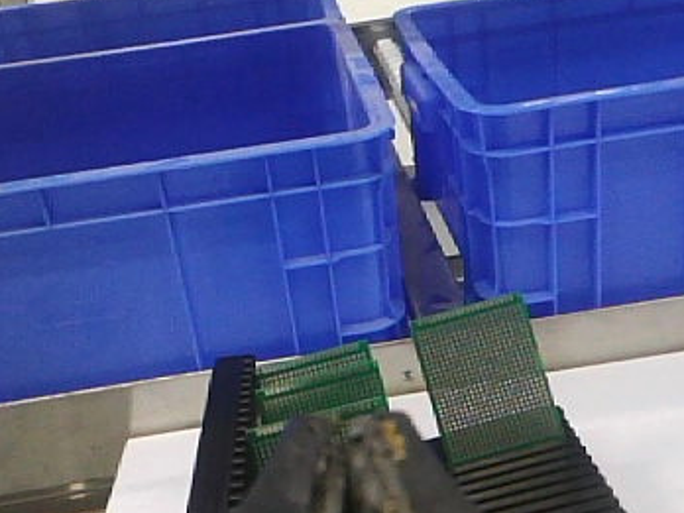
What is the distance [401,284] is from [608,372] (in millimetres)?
145

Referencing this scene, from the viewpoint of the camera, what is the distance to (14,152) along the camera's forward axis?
85.8cm

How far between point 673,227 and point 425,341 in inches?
8.86

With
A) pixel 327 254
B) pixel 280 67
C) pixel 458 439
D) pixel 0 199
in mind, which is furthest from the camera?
pixel 280 67

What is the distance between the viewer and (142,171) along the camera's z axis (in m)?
0.560

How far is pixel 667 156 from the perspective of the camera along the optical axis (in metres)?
0.593

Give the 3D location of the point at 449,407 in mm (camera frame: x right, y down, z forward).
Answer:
(53, 75, 478)

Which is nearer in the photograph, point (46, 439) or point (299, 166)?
point (299, 166)

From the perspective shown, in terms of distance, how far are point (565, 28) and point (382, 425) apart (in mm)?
804

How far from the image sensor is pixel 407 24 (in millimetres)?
796

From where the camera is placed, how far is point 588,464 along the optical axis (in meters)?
0.452

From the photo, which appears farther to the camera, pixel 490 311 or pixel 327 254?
pixel 327 254

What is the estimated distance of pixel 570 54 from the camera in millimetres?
868

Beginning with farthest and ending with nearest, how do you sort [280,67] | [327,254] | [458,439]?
1. [280,67]
2. [327,254]
3. [458,439]

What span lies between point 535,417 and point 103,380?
290 mm

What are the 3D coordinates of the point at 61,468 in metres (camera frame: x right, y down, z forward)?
(-0.183, 0.139, 0.634)

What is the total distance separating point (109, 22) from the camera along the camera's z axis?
1122 mm

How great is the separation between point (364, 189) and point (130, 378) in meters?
0.198

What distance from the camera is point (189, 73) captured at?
0.845 metres

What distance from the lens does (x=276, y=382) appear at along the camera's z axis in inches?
18.73

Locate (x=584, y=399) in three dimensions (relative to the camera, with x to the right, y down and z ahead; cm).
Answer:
(14.8, 8.7, 58.7)

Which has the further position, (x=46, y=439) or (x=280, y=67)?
(x=280, y=67)

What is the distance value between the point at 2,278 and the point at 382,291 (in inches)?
9.18
